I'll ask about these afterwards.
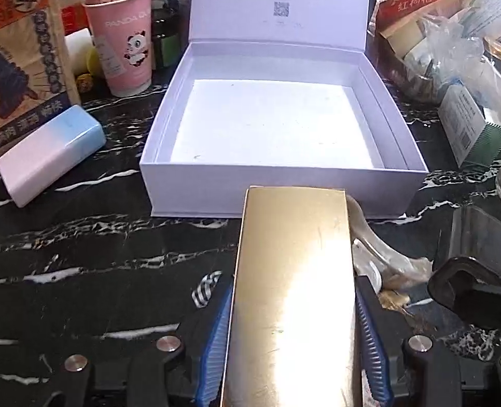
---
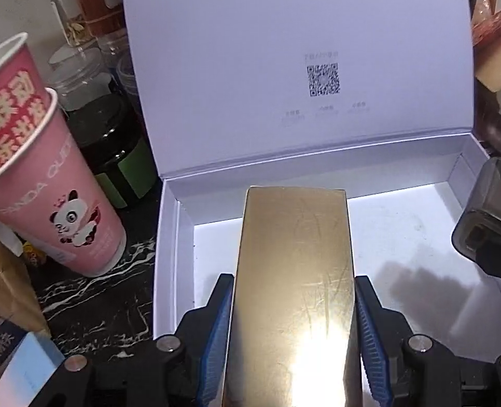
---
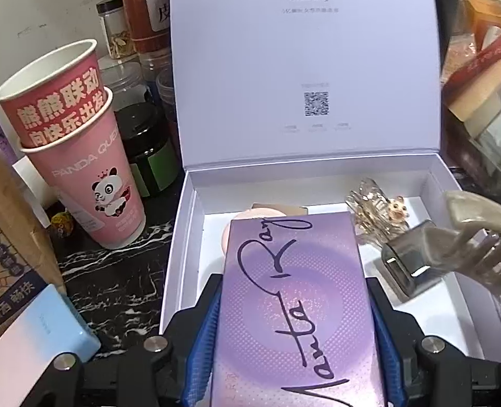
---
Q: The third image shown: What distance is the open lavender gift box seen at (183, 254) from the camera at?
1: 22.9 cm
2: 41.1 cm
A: 1
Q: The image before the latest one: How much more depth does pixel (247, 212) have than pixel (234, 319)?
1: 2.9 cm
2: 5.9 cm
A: 1
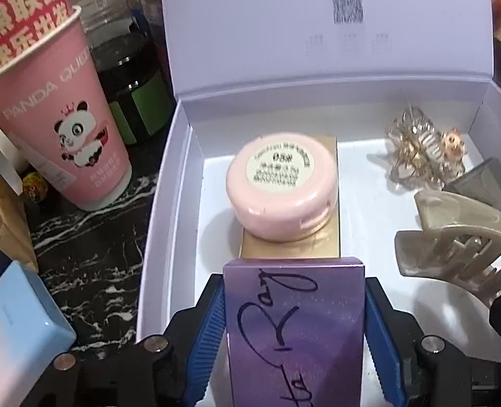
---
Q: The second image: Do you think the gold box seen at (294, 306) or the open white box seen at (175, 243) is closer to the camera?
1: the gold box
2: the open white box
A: 1
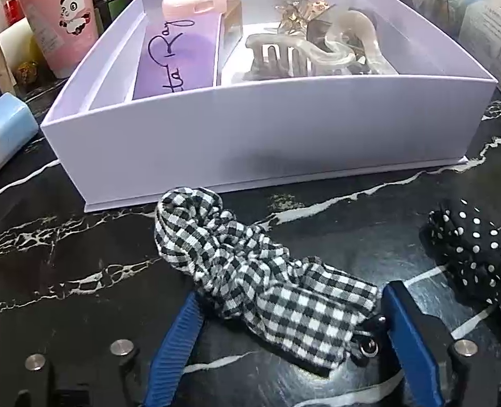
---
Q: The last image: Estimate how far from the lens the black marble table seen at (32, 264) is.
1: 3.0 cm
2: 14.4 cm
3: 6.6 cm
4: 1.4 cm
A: 2
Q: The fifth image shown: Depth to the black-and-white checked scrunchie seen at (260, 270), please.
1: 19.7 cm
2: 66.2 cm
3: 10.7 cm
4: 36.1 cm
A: 3
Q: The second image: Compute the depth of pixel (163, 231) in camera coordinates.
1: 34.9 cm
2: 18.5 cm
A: 2
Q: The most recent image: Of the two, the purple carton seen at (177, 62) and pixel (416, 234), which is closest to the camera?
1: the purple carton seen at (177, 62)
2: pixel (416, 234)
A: 2
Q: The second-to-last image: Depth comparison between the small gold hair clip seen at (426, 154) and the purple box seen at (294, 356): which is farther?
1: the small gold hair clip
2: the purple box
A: 1
